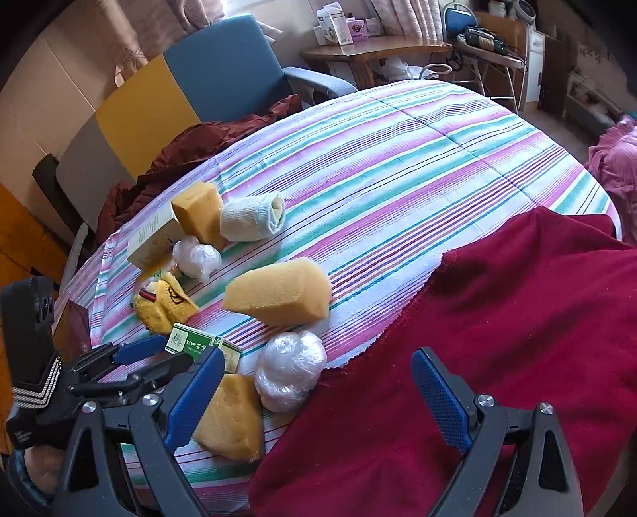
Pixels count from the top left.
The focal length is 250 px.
Guess how far point (153, 207) is from the lens. No need to be exact. Spell it out.
forty-two centimetres

Guess how far point (390, 440) is from the lens. No need to be exact. Spell it out.
thirteen centimetres

Guess how far point (339, 323) is from the lens. No need to be exact. Spell it out.
twenty centimetres

Guess how far point (471, 139) is from the lens. No need to be exact. Spell it out.
twenty-six centimetres

Guess how far point (267, 439) is from the lens. No need to be exact. Spell it out.
seventeen centimetres

